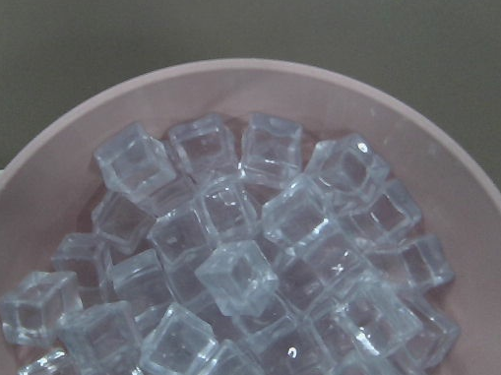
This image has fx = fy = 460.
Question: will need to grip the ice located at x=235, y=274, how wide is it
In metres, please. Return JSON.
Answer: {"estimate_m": 0.026}

